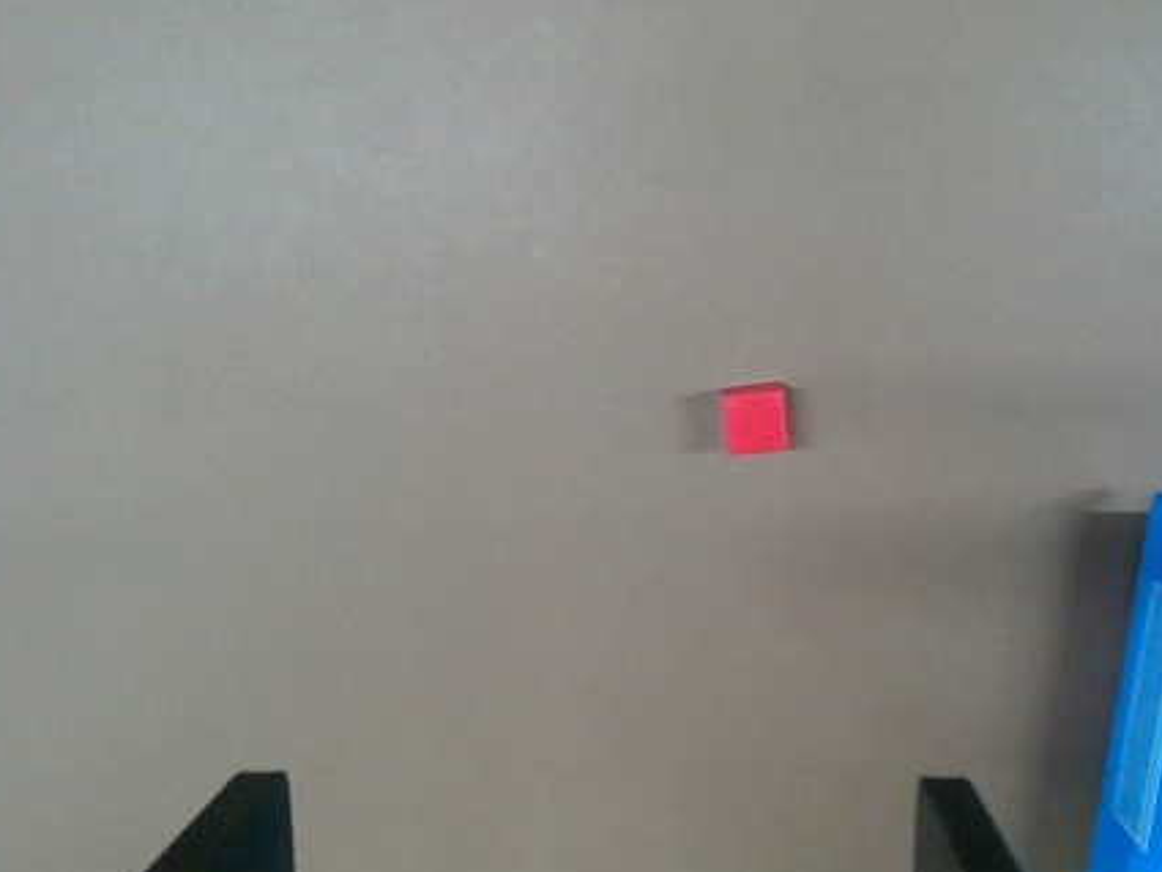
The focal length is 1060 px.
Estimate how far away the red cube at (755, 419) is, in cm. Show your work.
Real size: about 3.8 cm
Opposite edges: (753, 387), (758, 452)
Size in pixels = sqrt((758 - 753)^2 + (452 - 387)^2) = 65 px
Depth = focal length * real size / size in pixels = 1060 * 3.8 / 65 = 62.0 cm
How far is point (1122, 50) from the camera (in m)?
0.59
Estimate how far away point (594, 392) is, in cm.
63.1
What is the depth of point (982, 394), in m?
0.62
